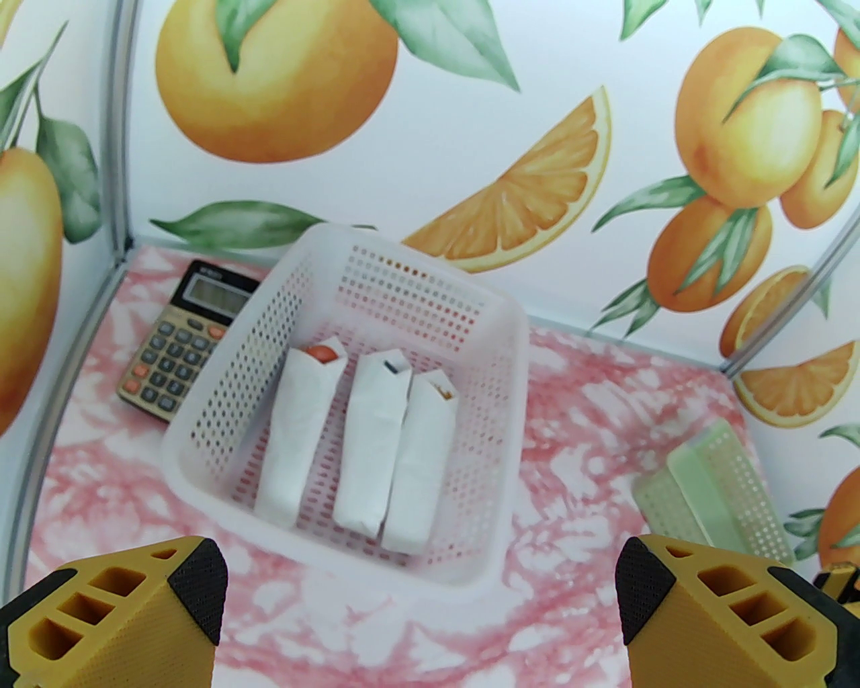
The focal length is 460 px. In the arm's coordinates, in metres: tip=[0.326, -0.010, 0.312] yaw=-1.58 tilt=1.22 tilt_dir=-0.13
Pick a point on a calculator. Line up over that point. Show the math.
Calculator: at (181, 336)
Spot straight below the gripper: (287, 634)
Error right in the image ≈ -0.146 m
Error up in the image ≈ 0.271 m
Image right, in the arm's axes = (cos(yaw), sin(yaw)) = (cos(-1.58), sin(-1.58)) = (-0.009, -1.000)
Image up, in the arm's axes = (-sin(yaw), cos(yaw)) = (1.000, -0.009)
Move = error right × image right + error up × image up = -0.146 × (-0.009, -1.000) + 0.271 × (1.000, -0.009) = (0.272, 0.144) m
Goal = tip + move = (0.326, -0.010) + (0.272, 0.144) = (0.598, 0.134) m
Distance to move = √(0.272² + 0.144²) = 0.308 m
Lined up to begin with (within 0.02 m)? 0.308 ≥ 0.02, so no
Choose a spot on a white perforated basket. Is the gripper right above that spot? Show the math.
White perforated basket: at (402, 287)
Spot straight below the gripper: (287, 634)
Error right in the image ≈ 0.084 m
Error up in the image ≈ 0.370 m
Image right, in the arm's axes = (cos(yaw), sin(yaw)) = (cos(-1.58), sin(-1.58)) = (-0.009, -1.000)
Image up, in the arm's axes = (-sin(yaw), cos(yaw)) = (1.000, -0.009)
Move = error right × image right + error up × image up = 0.084 × (-0.009, -1.000) + 0.370 × (1.000, -0.009) = (0.369, -0.087) m
Goal = tip + move = (0.326, -0.010) + (0.369, -0.087) = (0.695, -0.097) m
Distance to move = √(0.369² + (-0.087)²) = 0.379 m
Lined up (within 0.02 m)? 0.379 ≥ 0.02, so no
